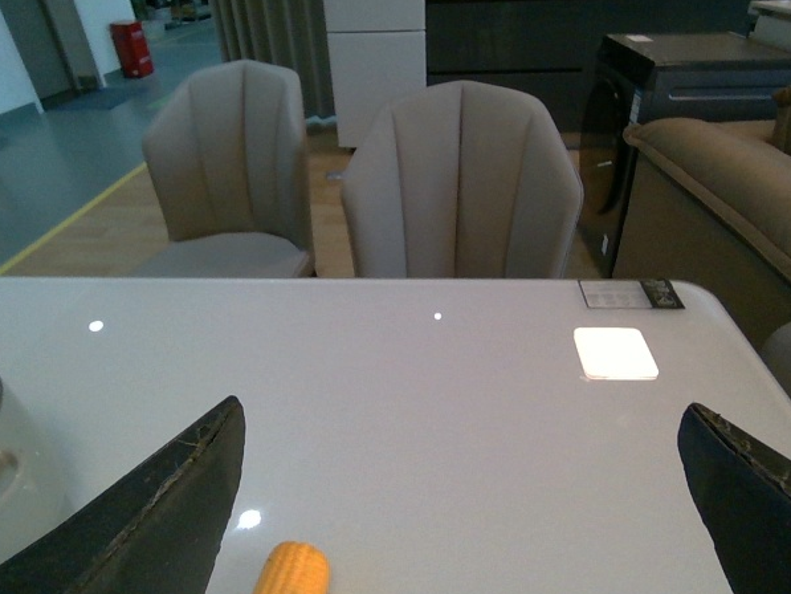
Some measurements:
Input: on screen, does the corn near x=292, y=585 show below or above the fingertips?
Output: In the picture, the corn near x=292, y=585 is below the fingertips.
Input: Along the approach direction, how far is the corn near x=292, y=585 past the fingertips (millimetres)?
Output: It's 141 millimetres.
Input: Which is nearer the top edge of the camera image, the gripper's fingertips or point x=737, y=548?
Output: The gripper's fingertips are closer to the top edge than point x=737, y=548.
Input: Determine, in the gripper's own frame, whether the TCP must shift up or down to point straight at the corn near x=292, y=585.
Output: Move down.
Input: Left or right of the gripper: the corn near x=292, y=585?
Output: I'm going with left.
